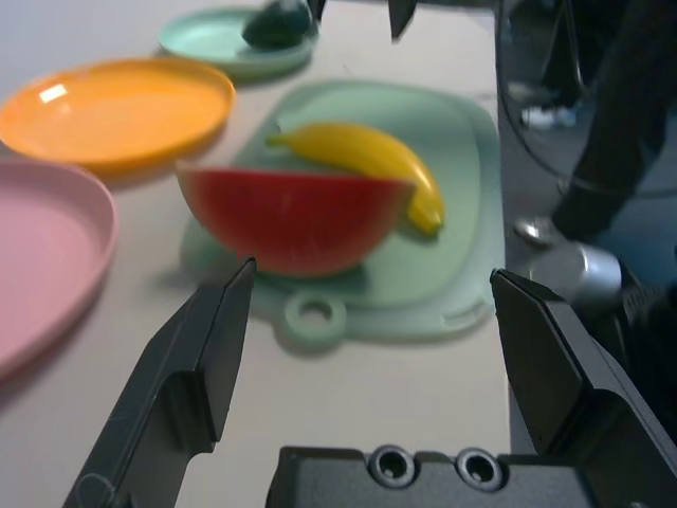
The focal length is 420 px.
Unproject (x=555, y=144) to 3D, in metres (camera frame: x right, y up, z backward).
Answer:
(1.050, 0.541, -2.000)

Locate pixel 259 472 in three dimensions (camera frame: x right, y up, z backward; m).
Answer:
(-0.035, -0.096, -0.185)

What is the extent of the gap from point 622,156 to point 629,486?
1.39 meters

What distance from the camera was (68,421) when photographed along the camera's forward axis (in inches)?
7.81

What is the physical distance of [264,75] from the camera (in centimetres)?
48.6

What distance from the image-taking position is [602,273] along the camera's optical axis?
0.43 metres

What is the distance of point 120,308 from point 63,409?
0.06 m

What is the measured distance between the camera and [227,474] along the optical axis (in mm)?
184

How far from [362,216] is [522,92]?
96.09 inches

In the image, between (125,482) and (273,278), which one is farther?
(273,278)

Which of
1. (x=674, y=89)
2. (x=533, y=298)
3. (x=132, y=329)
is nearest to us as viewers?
(x=533, y=298)

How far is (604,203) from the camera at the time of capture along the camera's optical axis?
4.362 feet

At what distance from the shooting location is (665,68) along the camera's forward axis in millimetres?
1033

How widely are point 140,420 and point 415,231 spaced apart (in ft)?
0.79

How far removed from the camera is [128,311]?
0.24 m

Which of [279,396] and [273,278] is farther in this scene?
[273,278]

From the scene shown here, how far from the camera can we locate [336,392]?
8.35 inches
